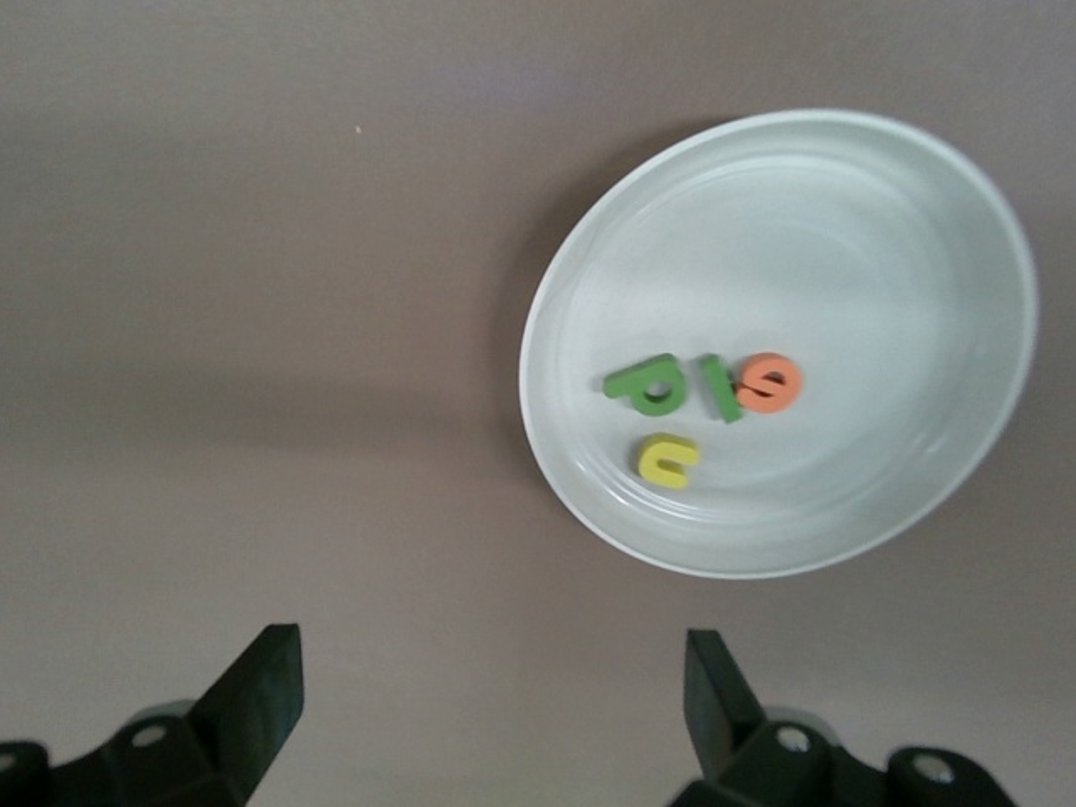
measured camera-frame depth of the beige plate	9.6 inches.
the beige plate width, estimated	7.7 inches.
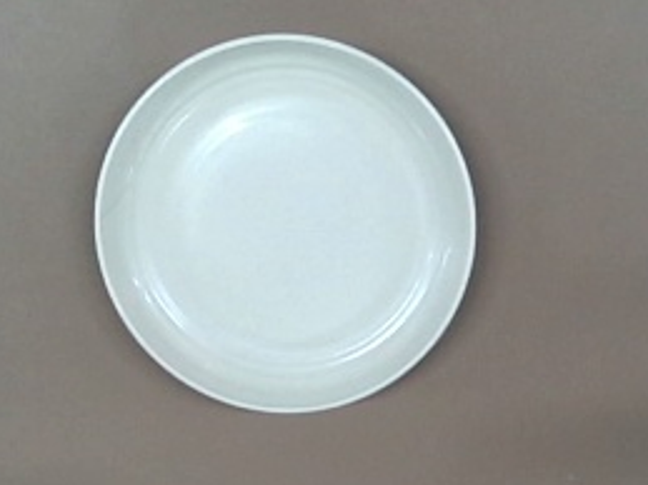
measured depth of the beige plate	20.5 inches.
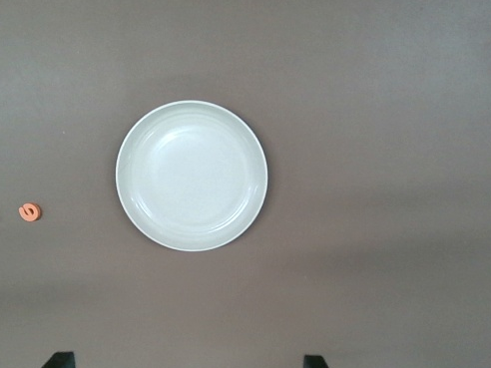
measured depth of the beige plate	20.5 inches.
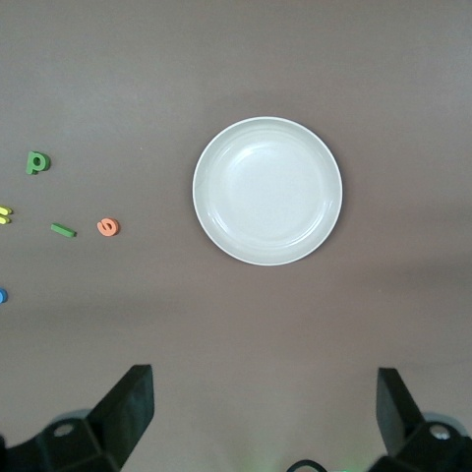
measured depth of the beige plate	20.5 inches.
